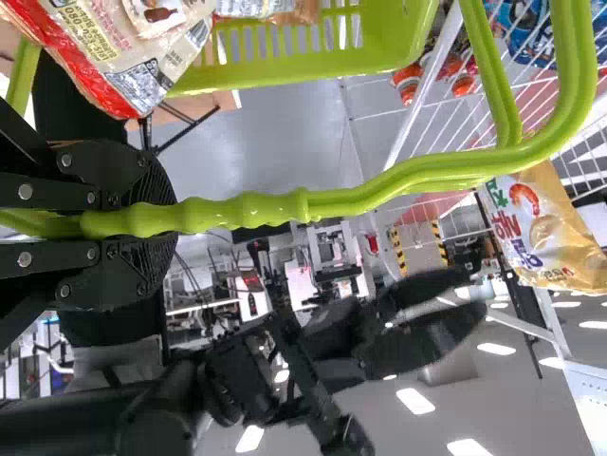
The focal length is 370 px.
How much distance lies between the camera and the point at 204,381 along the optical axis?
14.54 inches

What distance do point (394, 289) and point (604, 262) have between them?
340 mm

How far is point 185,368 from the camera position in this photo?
38.6 centimetres

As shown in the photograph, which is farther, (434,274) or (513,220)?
(513,220)

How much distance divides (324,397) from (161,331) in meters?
1.046

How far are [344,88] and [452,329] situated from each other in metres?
0.636

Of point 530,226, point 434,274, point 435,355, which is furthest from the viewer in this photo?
point 530,226

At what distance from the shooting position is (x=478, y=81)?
63.8cm

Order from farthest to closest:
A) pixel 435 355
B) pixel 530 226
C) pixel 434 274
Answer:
1. pixel 530 226
2. pixel 434 274
3. pixel 435 355

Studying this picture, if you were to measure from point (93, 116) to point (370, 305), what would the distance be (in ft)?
3.958

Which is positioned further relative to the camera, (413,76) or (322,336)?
(413,76)

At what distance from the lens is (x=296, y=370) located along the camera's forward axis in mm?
338

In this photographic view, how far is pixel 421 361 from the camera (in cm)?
25.5

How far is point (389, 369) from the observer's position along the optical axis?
26.4 cm

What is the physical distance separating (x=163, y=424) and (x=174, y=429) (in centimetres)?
1.2

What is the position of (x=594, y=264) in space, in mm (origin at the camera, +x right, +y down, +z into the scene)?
(394, 54, 499)

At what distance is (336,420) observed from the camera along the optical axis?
360 millimetres

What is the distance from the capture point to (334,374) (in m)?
0.305

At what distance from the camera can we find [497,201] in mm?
594

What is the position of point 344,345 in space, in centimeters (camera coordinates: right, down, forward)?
(3.4, 9.9, 30.6)

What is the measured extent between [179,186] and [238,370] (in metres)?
2.540

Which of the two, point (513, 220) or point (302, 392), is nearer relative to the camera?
point (302, 392)

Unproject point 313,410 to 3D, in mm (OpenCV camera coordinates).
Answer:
(10, 172, 342)
